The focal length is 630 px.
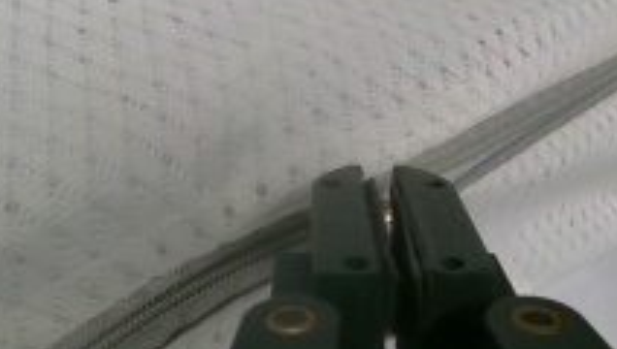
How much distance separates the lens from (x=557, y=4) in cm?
15.3

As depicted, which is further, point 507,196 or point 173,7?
point 507,196

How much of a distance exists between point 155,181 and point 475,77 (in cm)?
7.1

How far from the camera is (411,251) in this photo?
0.08 meters

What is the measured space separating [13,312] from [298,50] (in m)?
0.07

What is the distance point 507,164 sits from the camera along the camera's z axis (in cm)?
15.0

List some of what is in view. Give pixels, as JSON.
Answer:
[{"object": "mesh bag", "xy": [62, 50]}]

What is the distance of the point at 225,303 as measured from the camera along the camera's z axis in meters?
0.12

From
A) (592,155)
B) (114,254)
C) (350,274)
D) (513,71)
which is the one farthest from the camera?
(592,155)

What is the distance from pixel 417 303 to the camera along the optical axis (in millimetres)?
76

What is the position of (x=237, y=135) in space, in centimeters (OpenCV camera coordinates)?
(-1.2, -0.7, 11.0)

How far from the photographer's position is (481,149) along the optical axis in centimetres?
14.1

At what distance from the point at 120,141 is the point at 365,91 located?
0.05 meters

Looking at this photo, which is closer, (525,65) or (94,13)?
(94,13)

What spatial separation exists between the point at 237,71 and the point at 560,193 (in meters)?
0.10

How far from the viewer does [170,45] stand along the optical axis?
0.11 m

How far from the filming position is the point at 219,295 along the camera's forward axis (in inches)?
4.41

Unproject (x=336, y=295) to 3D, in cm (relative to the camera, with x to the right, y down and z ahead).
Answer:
(0.3, 1.5, 7.7)
